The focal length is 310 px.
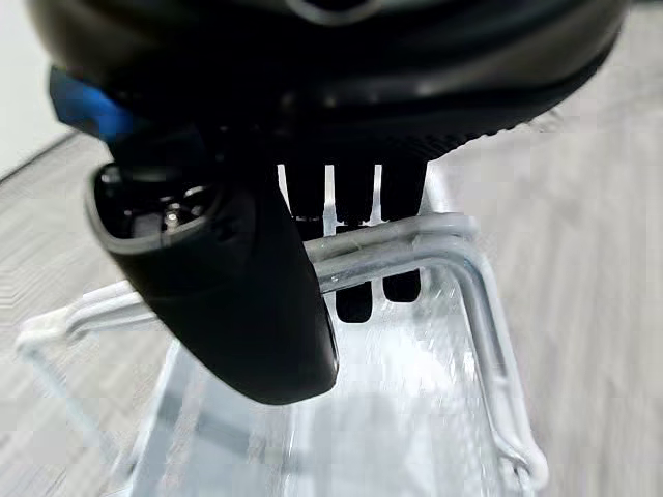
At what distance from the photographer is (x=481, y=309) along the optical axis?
12.3 centimetres

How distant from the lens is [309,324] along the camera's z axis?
82mm

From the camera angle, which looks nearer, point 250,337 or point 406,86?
point 406,86

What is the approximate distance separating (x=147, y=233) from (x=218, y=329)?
0.084 feet

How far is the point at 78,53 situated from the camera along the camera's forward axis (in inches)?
1.84

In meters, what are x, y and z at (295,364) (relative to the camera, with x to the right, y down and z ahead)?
(-0.009, 0.029, 0.084)

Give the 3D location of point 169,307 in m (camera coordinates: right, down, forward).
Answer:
(-0.034, 0.010, 0.066)

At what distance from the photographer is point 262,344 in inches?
3.01

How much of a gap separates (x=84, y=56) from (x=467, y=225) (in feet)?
0.343

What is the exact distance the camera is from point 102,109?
0.177 ft

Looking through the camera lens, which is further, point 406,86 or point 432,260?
point 432,260

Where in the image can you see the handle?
(414, 246)

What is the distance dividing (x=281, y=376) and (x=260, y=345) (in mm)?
14

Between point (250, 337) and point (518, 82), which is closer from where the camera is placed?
point (518, 82)

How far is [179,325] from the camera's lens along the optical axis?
7.0cm

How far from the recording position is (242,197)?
61 mm

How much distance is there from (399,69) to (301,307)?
0.054 m

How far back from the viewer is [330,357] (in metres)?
0.094
